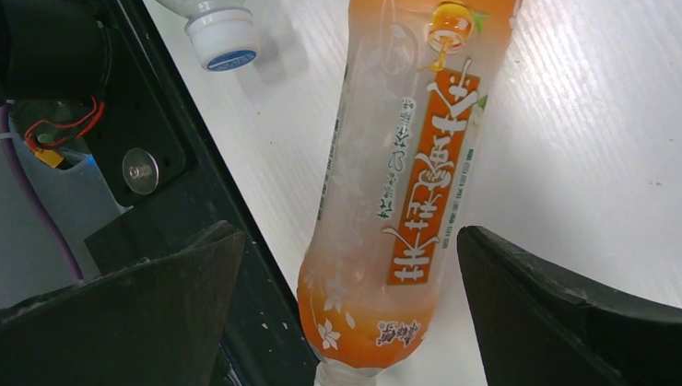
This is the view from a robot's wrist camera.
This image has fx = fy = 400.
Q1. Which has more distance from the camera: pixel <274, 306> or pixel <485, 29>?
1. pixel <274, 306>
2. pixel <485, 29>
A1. 1

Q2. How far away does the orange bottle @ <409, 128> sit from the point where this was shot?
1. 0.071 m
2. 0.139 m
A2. 2

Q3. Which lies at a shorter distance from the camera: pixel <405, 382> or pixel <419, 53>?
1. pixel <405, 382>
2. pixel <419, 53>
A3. 2

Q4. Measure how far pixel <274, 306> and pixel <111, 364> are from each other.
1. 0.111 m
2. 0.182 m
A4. 2

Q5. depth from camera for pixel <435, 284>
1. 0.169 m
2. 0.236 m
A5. 1

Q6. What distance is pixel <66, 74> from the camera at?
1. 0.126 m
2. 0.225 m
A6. 2

